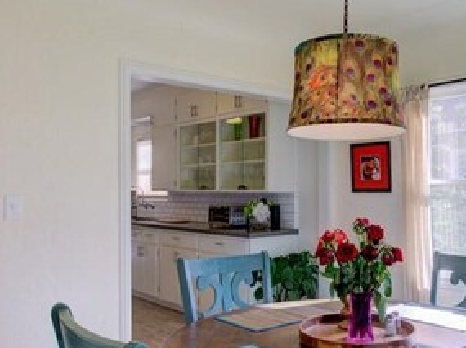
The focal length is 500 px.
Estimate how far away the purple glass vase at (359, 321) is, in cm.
159.6
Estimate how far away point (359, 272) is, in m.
1.588
